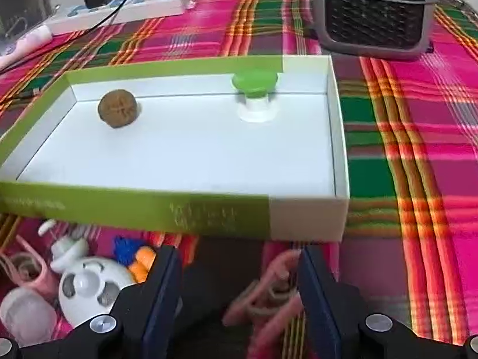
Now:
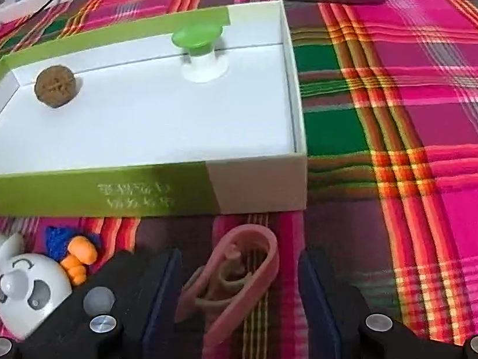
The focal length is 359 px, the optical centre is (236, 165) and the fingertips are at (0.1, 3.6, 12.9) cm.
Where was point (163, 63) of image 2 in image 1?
[218, 100]
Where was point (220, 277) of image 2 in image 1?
[270, 291]
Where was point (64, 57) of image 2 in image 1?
[127, 82]
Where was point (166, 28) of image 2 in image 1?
[223, 68]
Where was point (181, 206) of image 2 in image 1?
[237, 230]
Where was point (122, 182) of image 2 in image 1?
[191, 206]
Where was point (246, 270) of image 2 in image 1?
[290, 286]
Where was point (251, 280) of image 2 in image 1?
[297, 294]
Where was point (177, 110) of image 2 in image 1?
[232, 145]
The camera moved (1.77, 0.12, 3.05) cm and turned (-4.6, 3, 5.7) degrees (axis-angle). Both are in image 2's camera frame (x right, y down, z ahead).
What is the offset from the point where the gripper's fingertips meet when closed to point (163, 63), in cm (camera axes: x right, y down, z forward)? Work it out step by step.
Same point in image 1: (218, 100)
Lens distortion: too large to triangulate
Depth by eye ≈ 25.0 cm
Right of the camera ≈ -5.3 cm
Down from the camera ≈ -7.4 cm
Offset = (right, down, depth) − fingertips = (-5.3, -7.4, 25.0) − (0.1, 3.6, 12.9) = (-5.4, -11.0, 12.1) cm
If I closed now, would that point be between the fingertips? no
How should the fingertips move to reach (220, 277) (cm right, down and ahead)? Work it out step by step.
Same point in image 1: (270, 291)
Lens distortion: small
Without the rotation = (270, 291) rotated by (4.6, -3, -5.7) degrees = (261, 256)
Parallax in x = 261 − 220 = 41 px
Pixels from centre = 261 − 236 = 25 px
Depth = (focal length × move right − pixels from centre × move ahead) ÷ parallax = (359 × 1.77 − 25 × 3.05) ÷ 41 = (635.43 − 76.25) ÷ 41 = 559.18 ÷ 41 = 13.6 cm
Right of the camera ≈ -0.6 cm
Down from the camera ≈ 4.4 cm
Offset = (right, down, depth) − fingertips = (-0.6, 4.4, 13.6) − (0.1, 3.6, 12.9) = (-0.7, 0.8, 0.7) cm
If I closed now, would that point be between the fingertips? yes
